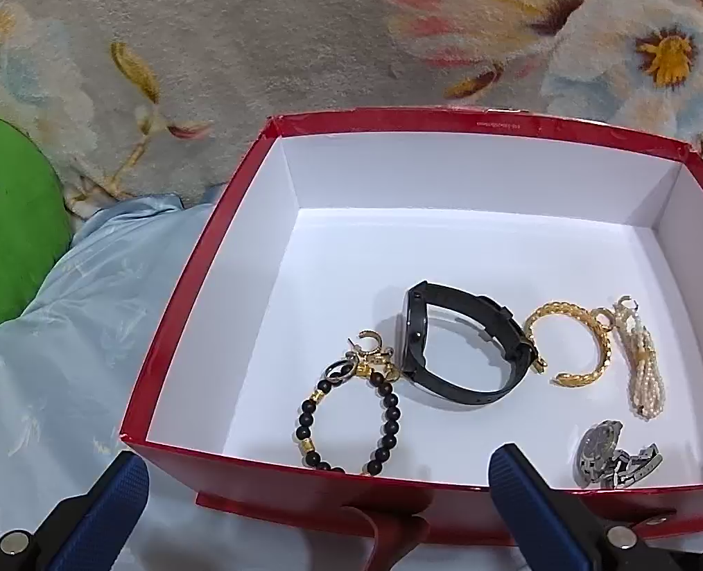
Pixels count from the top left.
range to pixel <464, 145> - 29 cm
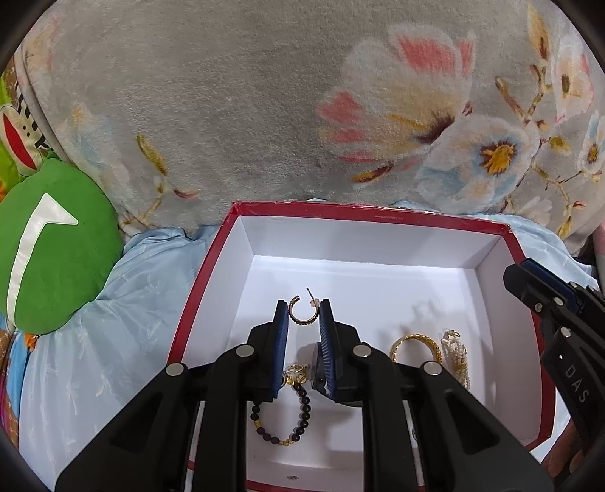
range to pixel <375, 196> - 32 cm
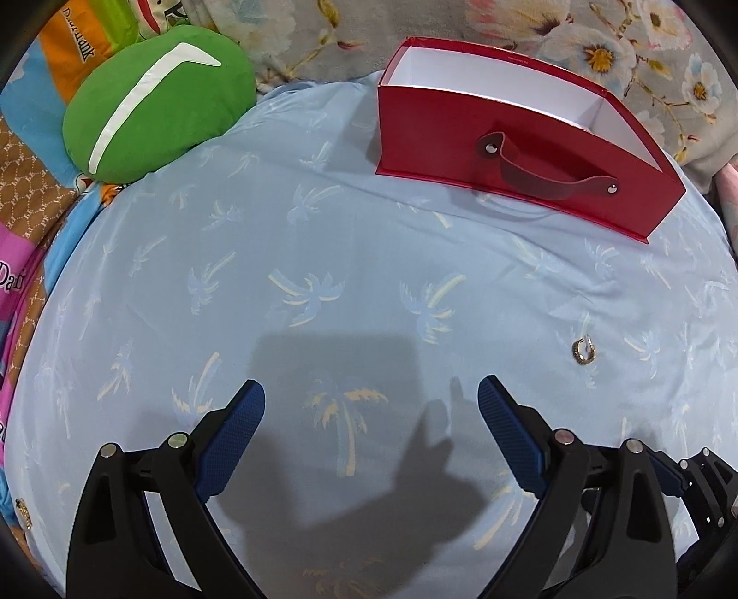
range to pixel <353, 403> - 14 cm
